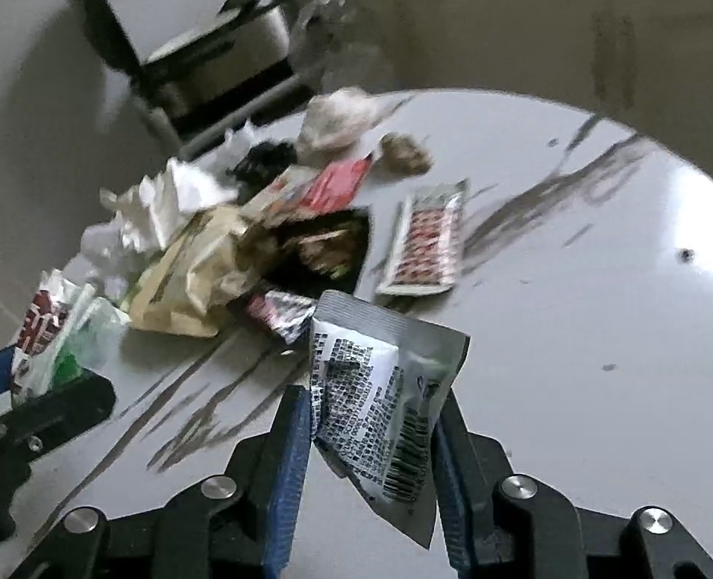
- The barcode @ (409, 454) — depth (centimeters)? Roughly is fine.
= 11
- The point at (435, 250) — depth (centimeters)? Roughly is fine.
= 22
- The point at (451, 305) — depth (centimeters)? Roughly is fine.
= 20
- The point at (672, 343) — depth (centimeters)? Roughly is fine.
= 15
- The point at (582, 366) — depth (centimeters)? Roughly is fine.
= 16
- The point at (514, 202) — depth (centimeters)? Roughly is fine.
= 23
